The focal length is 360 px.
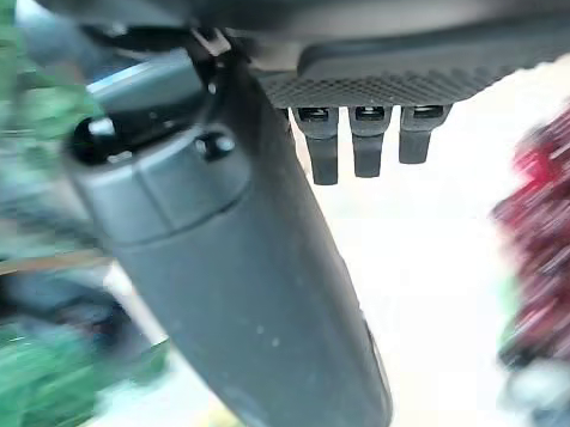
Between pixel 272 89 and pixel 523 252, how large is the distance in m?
0.208

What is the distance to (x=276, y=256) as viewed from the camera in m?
0.067

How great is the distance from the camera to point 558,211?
0.651 feet

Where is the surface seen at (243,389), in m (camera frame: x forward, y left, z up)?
(0.081, 0.009, -0.039)

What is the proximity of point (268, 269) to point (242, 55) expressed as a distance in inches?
1.50

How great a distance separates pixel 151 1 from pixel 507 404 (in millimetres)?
296

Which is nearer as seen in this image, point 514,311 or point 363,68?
point 363,68

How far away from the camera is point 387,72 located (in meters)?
0.063

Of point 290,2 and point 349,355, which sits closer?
point 290,2

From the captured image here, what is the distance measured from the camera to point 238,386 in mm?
81

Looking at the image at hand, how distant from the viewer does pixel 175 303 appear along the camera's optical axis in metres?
0.067

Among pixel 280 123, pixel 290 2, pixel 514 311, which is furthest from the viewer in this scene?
pixel 514 311

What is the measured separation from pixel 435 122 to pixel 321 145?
48 millimetres

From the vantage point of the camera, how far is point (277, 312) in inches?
2.79

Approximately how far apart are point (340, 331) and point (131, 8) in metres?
0.072

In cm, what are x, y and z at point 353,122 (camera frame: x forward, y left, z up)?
(13.4, -2.6, 3.5)

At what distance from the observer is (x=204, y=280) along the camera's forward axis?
65 mm

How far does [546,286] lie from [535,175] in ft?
0.230

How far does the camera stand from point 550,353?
195mm

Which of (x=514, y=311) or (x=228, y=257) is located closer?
(x=228, y=257)

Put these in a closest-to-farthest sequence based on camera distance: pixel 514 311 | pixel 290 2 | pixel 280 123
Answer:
pixel 290 2 < pixel 280 123 < pixel 514 311

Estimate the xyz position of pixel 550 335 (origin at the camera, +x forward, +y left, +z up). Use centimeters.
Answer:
(19.5, -15.3, -7.1)

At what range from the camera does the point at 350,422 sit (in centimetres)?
9.6
